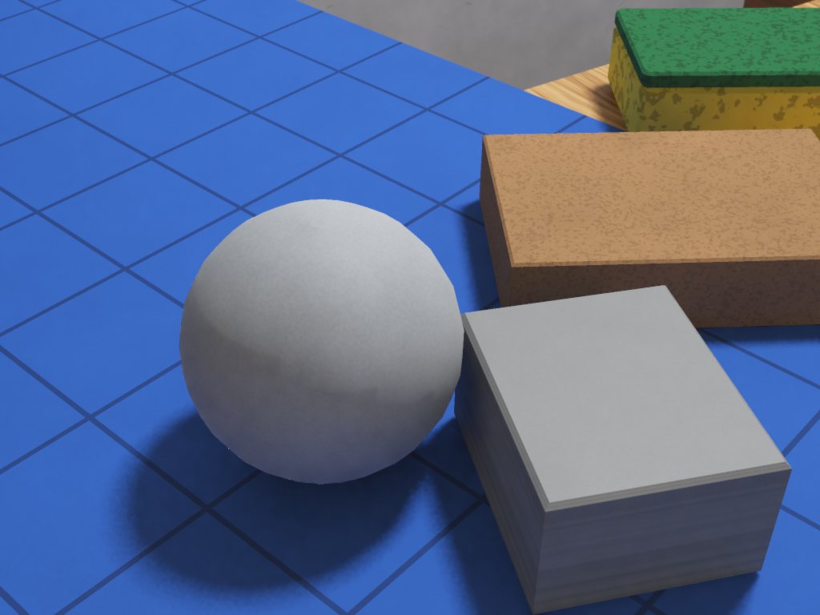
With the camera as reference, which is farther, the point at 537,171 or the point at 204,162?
the point at 204,162

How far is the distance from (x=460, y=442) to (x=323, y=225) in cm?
7.5

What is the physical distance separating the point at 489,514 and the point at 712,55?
21.0 centimetres

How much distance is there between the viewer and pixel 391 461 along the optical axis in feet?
0.86

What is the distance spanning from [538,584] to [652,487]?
33mm

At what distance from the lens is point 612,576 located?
0.25m

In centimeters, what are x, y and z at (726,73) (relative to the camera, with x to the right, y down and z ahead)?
(10.9, -8.1, 39.6)

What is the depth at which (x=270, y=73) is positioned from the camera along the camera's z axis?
45.7 centimetres

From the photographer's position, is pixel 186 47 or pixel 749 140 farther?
pixel 186 47

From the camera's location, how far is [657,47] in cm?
41.1

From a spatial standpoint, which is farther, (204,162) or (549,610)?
(204,162)

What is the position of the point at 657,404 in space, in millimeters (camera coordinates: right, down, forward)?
(54, 21, 254)

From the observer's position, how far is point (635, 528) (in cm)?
24.0

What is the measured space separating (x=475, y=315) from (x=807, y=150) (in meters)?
0.15

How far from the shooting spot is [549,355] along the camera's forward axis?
267mm

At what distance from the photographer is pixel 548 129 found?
424 mm

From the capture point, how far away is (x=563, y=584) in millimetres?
246
